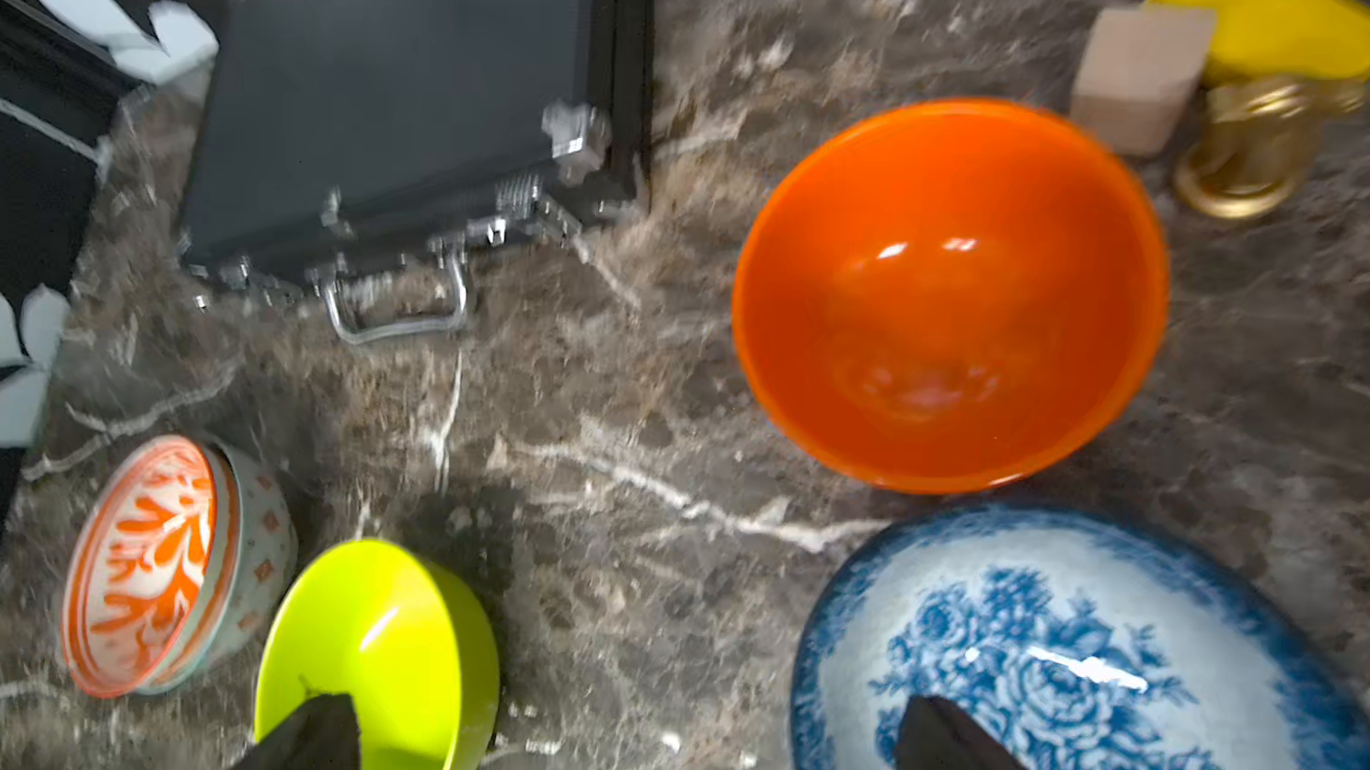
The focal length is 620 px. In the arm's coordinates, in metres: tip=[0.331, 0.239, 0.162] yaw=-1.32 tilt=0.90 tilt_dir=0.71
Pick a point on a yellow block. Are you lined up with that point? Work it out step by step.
Yellow block: pixel (1293, 27)
Where the gripper would land, going straight down: (785, 660)
Error right in the image ≈ 0.156 m
Error up in the image ≈ 0.172 m
Image right, in the arm's axes = (cos(yaw), sin(yaw)) = (cos(-1.32), sin(-1.32)) = (0.248, -0.969)
Image up, in the arm's axes = (-sin(yaw), cos(yaw)) = (0.969, 0.248)
Move = error right × image right + error up × image up = 0.156 × (0.248, -0.969) + 0.172 × (0.969, 0.248) = (0.205, -0.109) m
New position = tip + move = (0.331, 0.239) + (0.205, -0.109) = (0.536, 0.130) m
Distance to move = √(0.205² + (-0.109)²) = 0.232 m
Lined up (within 0.02 m)? 0.232 ≥ 0.02, so no
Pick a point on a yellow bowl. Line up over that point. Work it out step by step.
Yellow bowl: pixel (379, 629)
Where the gripper would land, going straight down: (785, 660)
Error right in the image ≈ -0.202 m
Error up in the image ≈ -0.002 m
Image right, in the arm's axes = (cos(yaw), sin(yaw)) = (cos(-1.32), sin(-1.32)) = (0.248, -0.969)
Image up, in the arm's axes = (-sin(yaw), cos(yaw)) = (0.969, 0.248)
Move = error right × image right + error up × image up = -0.202 × (0.248, -0.969) + (-0.002) × (0.969, 0.248) = (-0.052, 0.195) m
New position = tip + move = (0.331, 0.239) + (-0.052, 0.195) = (0.279, 0.434) m
Distance to move = √((-0.052)² + 0.195²) = 0.202 m
Lined up to begin with (within 0.02 m)? 0.202 ≥ 0.02, so no
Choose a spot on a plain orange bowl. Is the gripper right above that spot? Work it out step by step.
Plain orange bowl: pixel (949, 295)
Where the gripper would land, going straight down: (785, 660)
Error right in the image ≈ 0.054 m
Error up in the image ≈ 0.106 m
Image right, in the arm's axes = (cos(yaw), sin(yaw)) = (cos(-1.32), sin(-1.32)) = (0.248, -0.969)
Image up, in the arm's axes = (-sin(yaw), cos(yaw)) = (0.969, 0.248)
Move = error right × image right + error up × image up = 0.054 × (0.248, -0.969) + 0.106 × (0.969, 0.248) = (0.116, -0.026) m
New position = tip + move = (0.331, 0.239) + (0.116, -0.026) = (0.447, 0.213) m
Distance to move = √(0.116² + (-0.026)²) = 0.119 m
Lined up (within 0.02 m)? 0.119 ≥ 0.02, so no
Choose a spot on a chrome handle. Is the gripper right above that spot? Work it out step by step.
Chrome handle: pixel (453, 261)
Where the gripper would land, going straight down: (785, 660)
Error right in the image ≈ -0.165 m
Error up in the image ≈ 0.164 m
Image right, in the arm's axes = (cos(yaw), sin(yaw)) = (cos(-1.32), sin(-1.32)) = (0.248, -0.969)
Image up, in the arm's axes = (-sin(yaw), cos(yaw)) = (0.969, 0.248)
Move = error right × image right + error up × image up = -0.165 × (0.248, -0.969) + 0.164 × (0.969, 0.248) = (0.118, 0.201) m
New position = tip + move = (0.331, 0.239) + (0.118, 0.201) = (0.449, 0.440) m
Distance to move = √(0.118² + 0.201²) = 0.233 m
Lined up (within 0.02 m)? 0.233 ≥ 0.02, so no
